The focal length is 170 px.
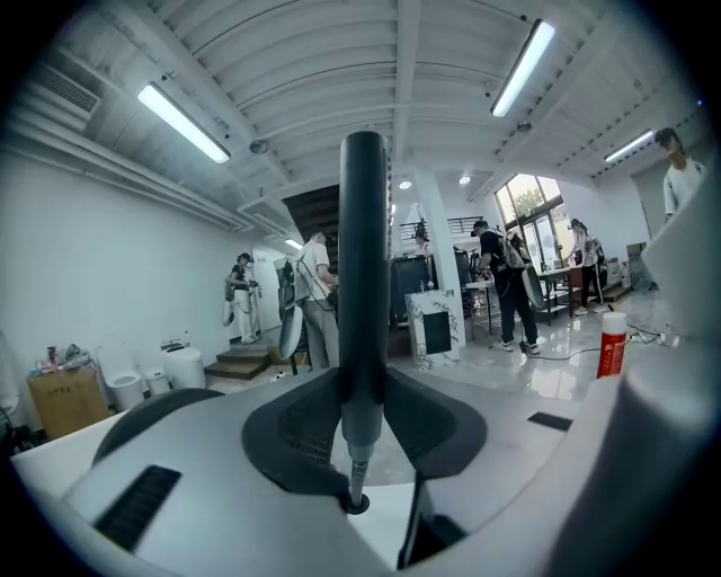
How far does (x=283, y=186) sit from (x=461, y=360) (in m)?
4.851

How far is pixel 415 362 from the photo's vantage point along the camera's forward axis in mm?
2572

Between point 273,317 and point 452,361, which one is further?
point 273,317

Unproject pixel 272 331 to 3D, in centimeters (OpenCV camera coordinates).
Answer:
(-309.3, 166.6, 531.1)

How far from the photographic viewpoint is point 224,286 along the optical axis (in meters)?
3.840

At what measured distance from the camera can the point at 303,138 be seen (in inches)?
97.78

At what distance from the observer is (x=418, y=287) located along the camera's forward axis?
337.0 centimetres

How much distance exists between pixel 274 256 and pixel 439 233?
6.185 meters

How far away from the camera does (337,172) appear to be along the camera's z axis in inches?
132.18

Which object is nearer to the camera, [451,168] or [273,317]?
[451,168]

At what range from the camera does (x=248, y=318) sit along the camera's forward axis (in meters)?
4.053

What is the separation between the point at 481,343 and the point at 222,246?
652.1cm

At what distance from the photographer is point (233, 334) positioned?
3.923 meters

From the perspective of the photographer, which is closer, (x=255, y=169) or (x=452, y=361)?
(x=452, y=361)

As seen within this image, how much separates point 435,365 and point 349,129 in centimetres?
424.6

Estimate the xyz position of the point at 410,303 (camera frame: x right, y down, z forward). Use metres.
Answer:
(0.721, 0.311, 2.511)

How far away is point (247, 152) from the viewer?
2377 millimetres

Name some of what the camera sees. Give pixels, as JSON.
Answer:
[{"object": "dark handle", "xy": [363, 260]}]
